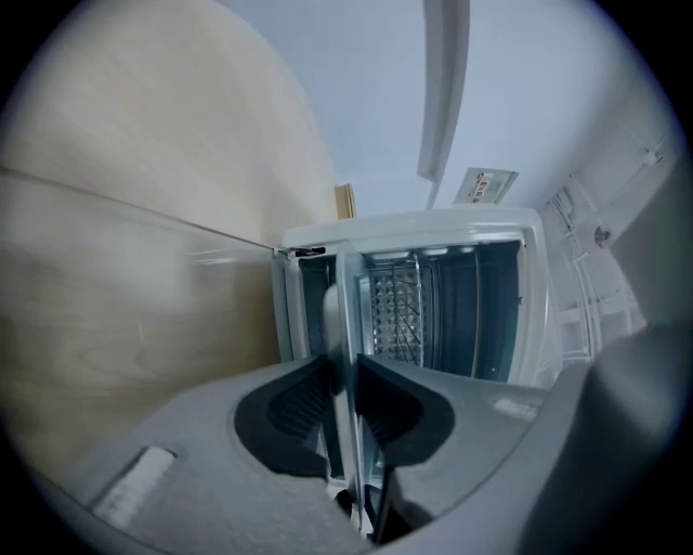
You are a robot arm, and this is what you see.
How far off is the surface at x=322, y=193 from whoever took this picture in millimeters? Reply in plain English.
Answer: It's 368 mm away.
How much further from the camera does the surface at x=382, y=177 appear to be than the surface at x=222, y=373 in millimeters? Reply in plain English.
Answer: Something like 1188 mm.
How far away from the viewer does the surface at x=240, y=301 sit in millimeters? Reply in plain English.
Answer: Its depth is about 117 mm.
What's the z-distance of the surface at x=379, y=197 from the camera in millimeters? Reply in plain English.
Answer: Close to 1430 mm.
